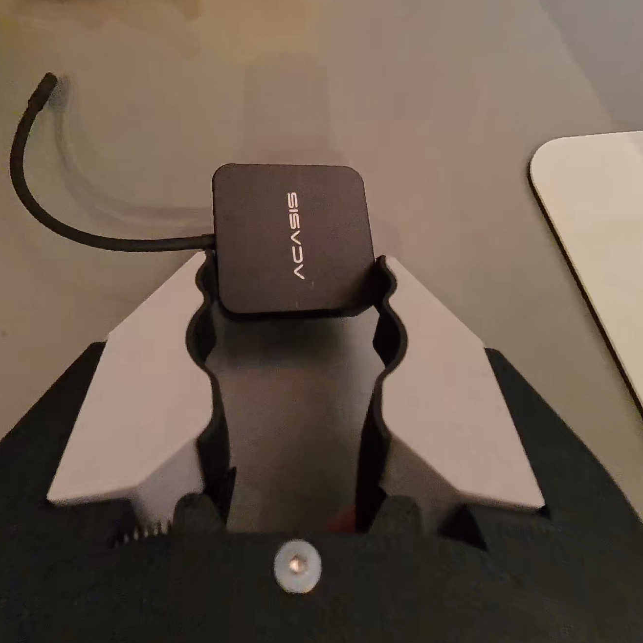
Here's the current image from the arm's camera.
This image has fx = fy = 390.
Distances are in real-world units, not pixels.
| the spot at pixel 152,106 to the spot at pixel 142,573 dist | 23.2 centimeters. |
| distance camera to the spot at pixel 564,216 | 20.5 centimeters. |
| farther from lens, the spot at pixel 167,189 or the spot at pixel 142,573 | The spot at pixel 167,189. |
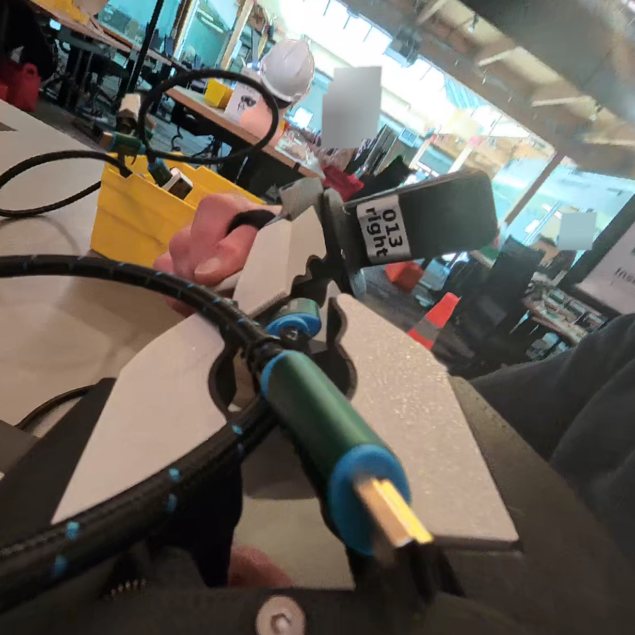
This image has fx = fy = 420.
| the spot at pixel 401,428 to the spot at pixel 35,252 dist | 41.2 centimeters. |
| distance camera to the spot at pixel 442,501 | 6.7 centimeters. |
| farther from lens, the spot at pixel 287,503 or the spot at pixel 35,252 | The spot at pixel 35,252. |
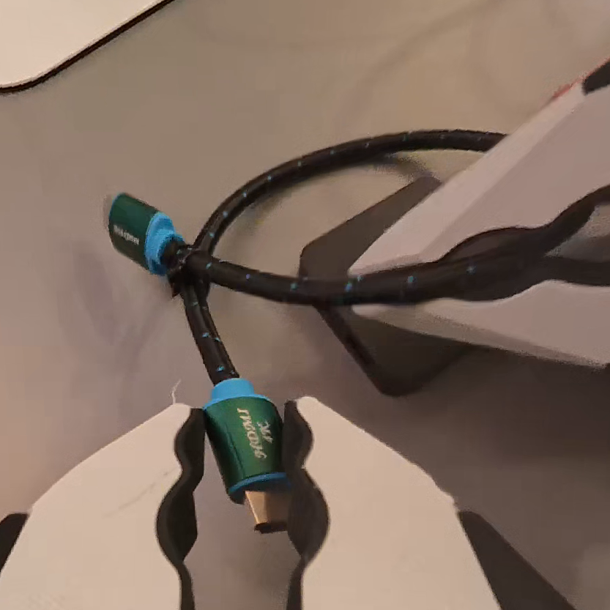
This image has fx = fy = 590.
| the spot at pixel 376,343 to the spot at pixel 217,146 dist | 10.7 centimeters. |
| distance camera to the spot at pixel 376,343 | 19.8 centimeters. |
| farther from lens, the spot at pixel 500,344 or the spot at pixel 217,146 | The spot at pixel 217,146. |
